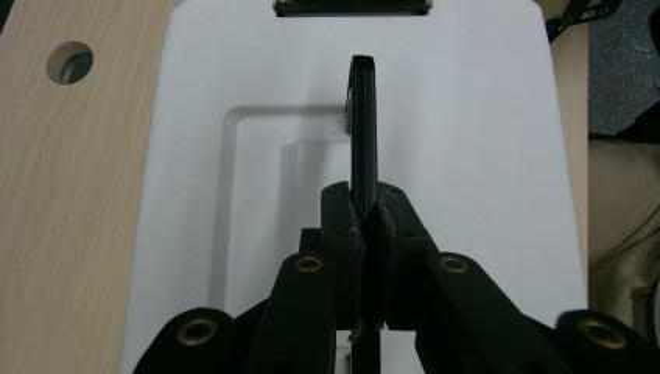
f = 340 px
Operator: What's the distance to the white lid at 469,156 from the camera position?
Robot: 0.13 meters.
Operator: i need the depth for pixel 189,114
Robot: 0.13 meters.
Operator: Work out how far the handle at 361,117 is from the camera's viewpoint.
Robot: 0.09 meters.
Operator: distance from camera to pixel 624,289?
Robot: 0.36 meters.
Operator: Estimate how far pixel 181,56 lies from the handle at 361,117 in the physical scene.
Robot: 0.09 meters.
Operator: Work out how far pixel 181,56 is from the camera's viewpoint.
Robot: 0.14 meters.
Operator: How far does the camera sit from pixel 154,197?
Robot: 0.12 meters.
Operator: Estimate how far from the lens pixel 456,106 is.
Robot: 0.13 meters.
